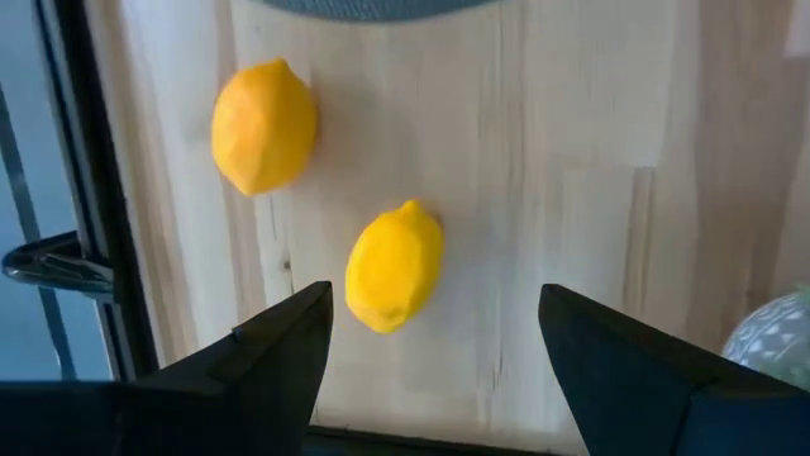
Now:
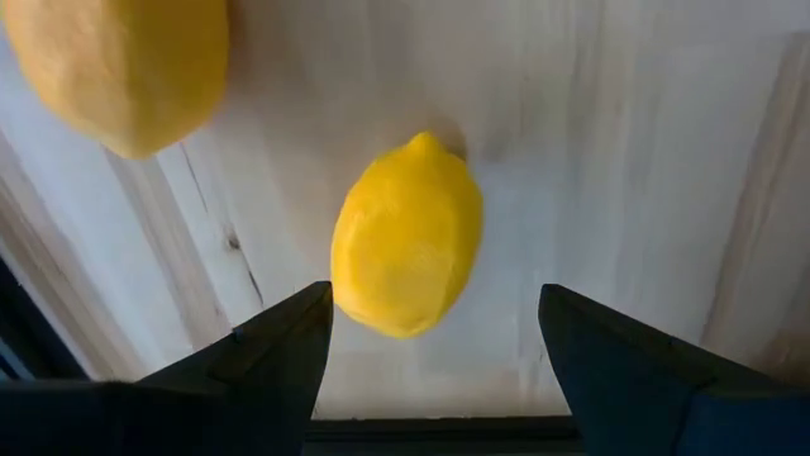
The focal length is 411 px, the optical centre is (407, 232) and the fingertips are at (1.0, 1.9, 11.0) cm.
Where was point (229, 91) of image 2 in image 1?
[307, 167]
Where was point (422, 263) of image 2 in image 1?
[399, 274]
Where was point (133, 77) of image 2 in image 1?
[264, 150]
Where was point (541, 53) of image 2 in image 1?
[488, 168]
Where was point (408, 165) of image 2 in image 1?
[399, 216]
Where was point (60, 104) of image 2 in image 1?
[226, 161]
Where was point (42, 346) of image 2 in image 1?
[140, 330]
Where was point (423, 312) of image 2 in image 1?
[396, 308]
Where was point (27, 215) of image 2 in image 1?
[163, 229]
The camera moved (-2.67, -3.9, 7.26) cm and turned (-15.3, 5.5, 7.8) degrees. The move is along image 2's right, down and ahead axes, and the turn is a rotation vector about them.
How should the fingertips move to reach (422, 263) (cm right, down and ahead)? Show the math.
Match in image 1: (399, 274)
Lens distortion: small
Without the rotation = (399, 274) rotated by (15.3, -5.5, -7.8) degrees = (357, 167)
Parallax in y = 167 - 263 = -96 px
Pixels from centre = 167 - 232 = -65 px
Depth = (focal length * move down - pixels from centre * move ahead) / parallax = (411 * (-3.9) - (-65) * 7.26) / (-96) = (-1602.9 - (-471.9)) / (-96) = -1131 / (-96) = 11.8 cm
Right of the camera = (x - centre x) * depth / focal length = (422 - 407) * 11.8 / 411 = 0.4 cm
Down from the camera = (y - centre y) * depth / focal length = (263 - 232) * 11.8 / 411 = 0.9 cm
Offset = (right, down, depth) - fingertips = (0.4, 0.9, 11.8) - (1.0, 1.9, 11.0) = (-0.6, -1.0, 0.8) cm
Between the fingers? maybe
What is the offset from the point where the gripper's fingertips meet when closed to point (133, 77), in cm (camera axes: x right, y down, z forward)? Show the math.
Match in image 1: (264, 150)
Lens distortion: too large to triangulate
Estimated depth ≈ 9.8 cm
Right of the camera = (x - centre x) * depth / focal length = (133 - 407) * 9.8 / 411 = -6.5 cm
Down from the camera = (y - centre y) * depth / focal length = (77 - 232) * 9.8 / 411 = -3.7 cm
Offset = (right, down, depth) - fingertips = (-6.5, -3.7, 9.8) - (1.0, 1.9, 11.0) = (-7.5, -5.6, -1.2) cm
Between the fingers? no
